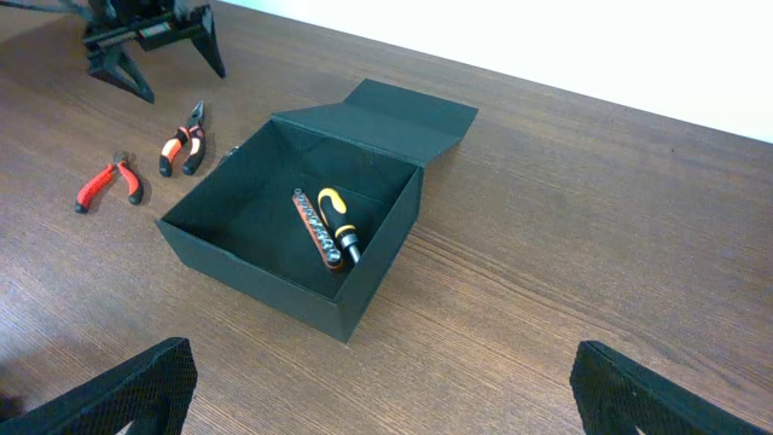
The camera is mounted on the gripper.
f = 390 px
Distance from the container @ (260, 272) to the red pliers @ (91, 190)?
Roughly 31.7 cm in a straight line.
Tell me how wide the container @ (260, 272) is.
My estimate is 20.9 cm.
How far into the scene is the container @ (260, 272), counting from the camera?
About 33.6 cm.
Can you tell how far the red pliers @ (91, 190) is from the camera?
Around 49.2 cm.
